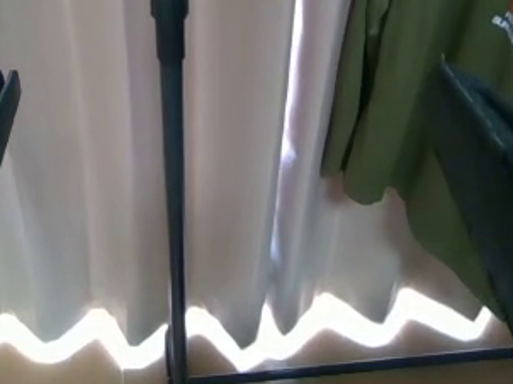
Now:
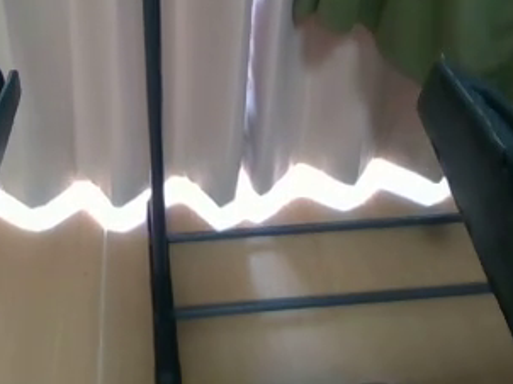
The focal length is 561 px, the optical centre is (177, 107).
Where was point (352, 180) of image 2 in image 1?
[381, 319]
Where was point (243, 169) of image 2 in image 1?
[266, 308]
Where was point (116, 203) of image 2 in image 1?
[132, 341]
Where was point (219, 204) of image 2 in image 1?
[241, 346]
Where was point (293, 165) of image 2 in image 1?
[317, 296]
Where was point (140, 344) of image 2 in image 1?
out of view
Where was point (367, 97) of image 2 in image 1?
[398, 241]
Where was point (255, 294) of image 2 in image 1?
out of view
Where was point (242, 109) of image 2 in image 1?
[265, 256]
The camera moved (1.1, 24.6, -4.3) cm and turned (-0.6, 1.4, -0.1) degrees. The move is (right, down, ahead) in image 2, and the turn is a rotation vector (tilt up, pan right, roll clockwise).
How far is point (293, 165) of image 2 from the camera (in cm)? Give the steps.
Match in image 1: (317, 296)
Lens distortion: small
Corrected for the turn = (317, 296) rotated by (0.6, -1.4, 0.1) degrees = (302, 289)
Parallax in y = 289 - 165 = 124 px
Pixels from centre = 289 - 107 = 182 px
Depth = (focal length * move down - pixels from centre * move ahead) / parallax = (561 * 24.6 - 182 * (-4.3)) / 124 = (13800.6 - (-782.6)) / 124 = 14583.2 / 124 = 117.6 cm
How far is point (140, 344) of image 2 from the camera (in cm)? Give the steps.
Match in image 1: out of view, so can't triangulate
Estimated depth ~ 93.8 cm
